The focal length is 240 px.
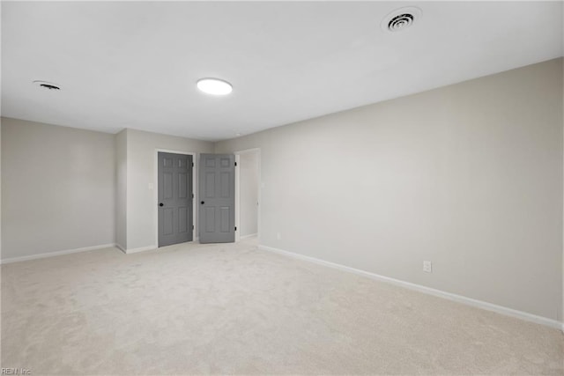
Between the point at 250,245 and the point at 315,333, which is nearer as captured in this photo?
the point at 315,333

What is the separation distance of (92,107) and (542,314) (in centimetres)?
574

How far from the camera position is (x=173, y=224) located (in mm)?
5262

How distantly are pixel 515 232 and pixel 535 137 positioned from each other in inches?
35.9

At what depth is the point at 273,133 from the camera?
4621mm

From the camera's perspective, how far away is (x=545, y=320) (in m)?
2.17

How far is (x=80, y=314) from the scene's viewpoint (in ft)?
7.69

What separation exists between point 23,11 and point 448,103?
3.73m

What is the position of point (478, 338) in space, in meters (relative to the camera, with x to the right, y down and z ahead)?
(1.64, 1.26, 2.00)

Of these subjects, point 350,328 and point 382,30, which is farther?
point 350,328

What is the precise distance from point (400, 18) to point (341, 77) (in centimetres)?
89

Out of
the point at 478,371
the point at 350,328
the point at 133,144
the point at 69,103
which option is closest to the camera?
the point at 478,371

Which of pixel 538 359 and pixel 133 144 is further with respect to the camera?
pixel 133 144

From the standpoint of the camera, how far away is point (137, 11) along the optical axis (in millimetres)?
1549

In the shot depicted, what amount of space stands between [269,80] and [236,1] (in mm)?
1104

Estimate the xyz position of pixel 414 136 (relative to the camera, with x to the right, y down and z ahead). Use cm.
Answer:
(163, -63, 294)

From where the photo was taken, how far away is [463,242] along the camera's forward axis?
2.61 m

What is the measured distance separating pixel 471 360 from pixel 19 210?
6322 mm

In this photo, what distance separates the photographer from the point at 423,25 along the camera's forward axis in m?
1.70

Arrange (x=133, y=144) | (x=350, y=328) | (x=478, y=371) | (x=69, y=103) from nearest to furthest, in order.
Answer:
(x=478, y=371)
(x=350, y=328)
(x=69, y=103)
(x=133, y=144)

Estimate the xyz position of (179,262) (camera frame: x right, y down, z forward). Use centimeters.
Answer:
(-171, 125, 398)

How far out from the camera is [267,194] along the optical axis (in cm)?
476

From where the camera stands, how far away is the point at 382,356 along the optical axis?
1802 millimetres
